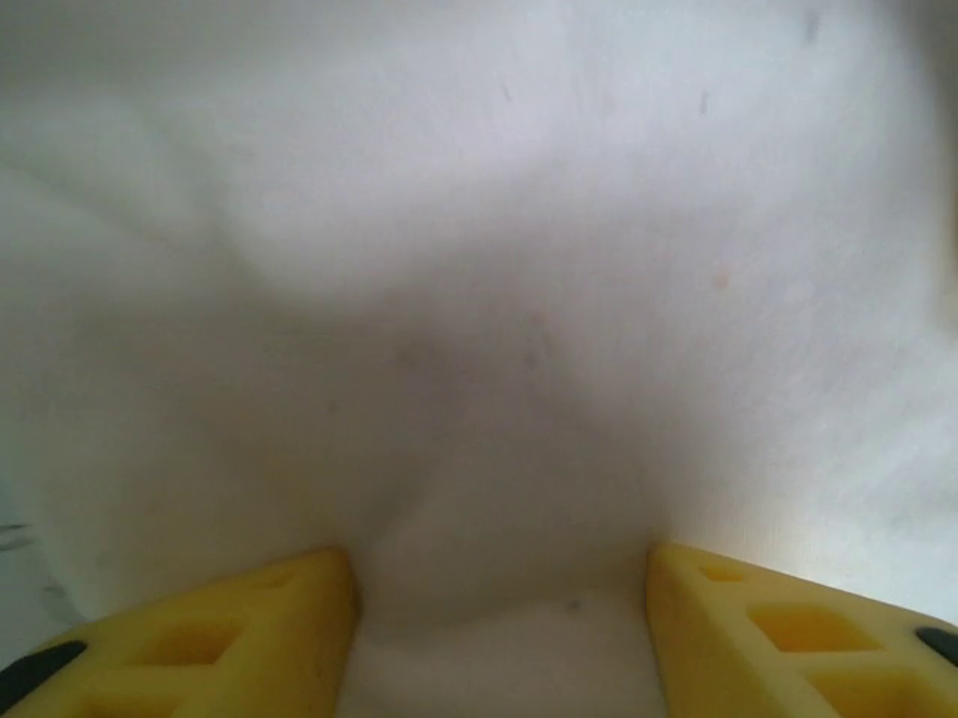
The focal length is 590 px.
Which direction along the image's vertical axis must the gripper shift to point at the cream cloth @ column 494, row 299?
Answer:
Up
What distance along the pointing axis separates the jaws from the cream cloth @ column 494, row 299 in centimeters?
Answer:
~1.5 centimetres
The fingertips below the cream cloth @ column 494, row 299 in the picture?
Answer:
Yes
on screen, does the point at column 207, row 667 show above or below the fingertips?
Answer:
Below
